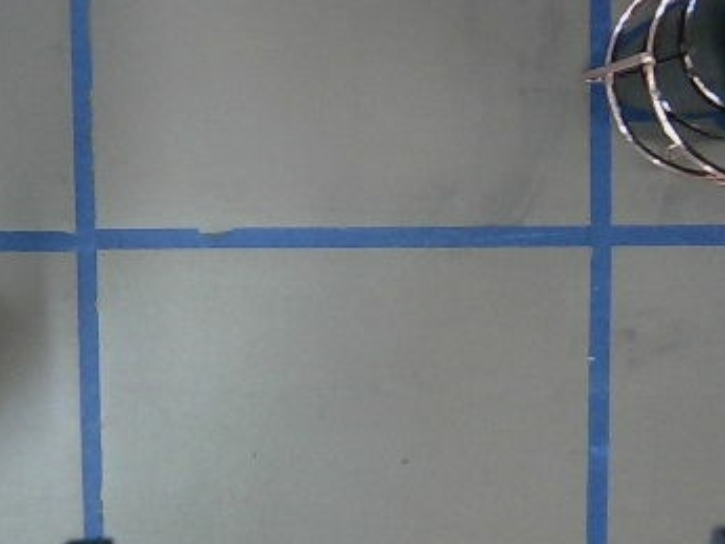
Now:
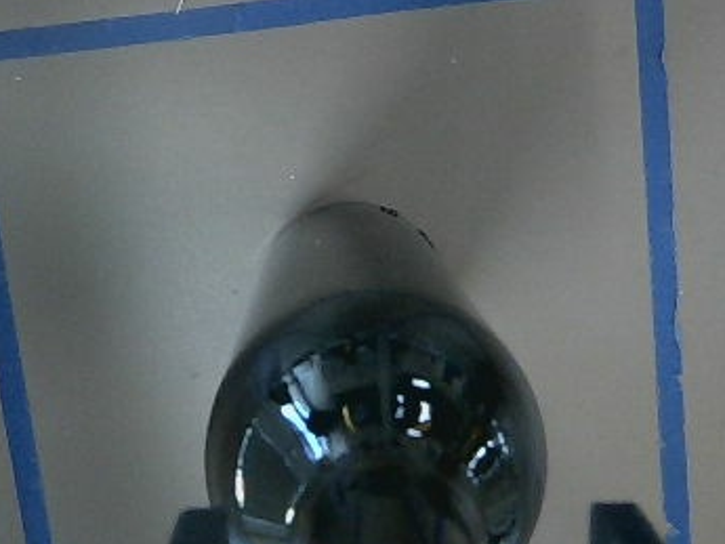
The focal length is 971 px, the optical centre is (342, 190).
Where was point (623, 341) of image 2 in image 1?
[61, 506]
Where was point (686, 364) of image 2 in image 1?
[107, 529]
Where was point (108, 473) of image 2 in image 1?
out of view
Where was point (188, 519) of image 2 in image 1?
on the gripper
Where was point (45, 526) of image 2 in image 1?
out of view
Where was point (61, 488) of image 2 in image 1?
out of view
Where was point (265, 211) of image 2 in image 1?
out of view
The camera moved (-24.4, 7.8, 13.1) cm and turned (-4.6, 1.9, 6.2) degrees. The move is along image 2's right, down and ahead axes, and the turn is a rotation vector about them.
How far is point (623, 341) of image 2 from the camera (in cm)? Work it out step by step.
Same point in image 1: (61, 506)
Lens distortion: small
Corrected for the turn = (61, 506) rotated by (4.6, -1.9, -6.2) degrees = (64, 454)
Shift in x = 64 - 623 = -559 px
Pixels from centre = 64 - 342 = -278 px
Depth = (focal length * move right - pixels from centre * move ahead) / shift = (971 * (-24.4) - (-278) * 13.1) / (-559) = (-23692.4 - (-3641.8)) / (-559) = -20050.6 / (-559) = 35.9 cm
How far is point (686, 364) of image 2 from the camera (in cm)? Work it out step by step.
Same point in image 1: (107, 529)
Lens distortion: small
Corrected for the turn = (107, 529) rotated by (4.6, -1.9, -6.2) degrees = (112, 471)
Shift in x = 112 - 686 = -574 px
Pixels from centre = 112 - 342 = -230 px
Depth = (focal length * move right - pixels from centre * move ahead) / shift = (971 * (-24.4) - (-230) * 13.1) / (-574) = (-23692.4 - (-3013)) / (-574) = -20679.4 / (-574) = 36.0 cm
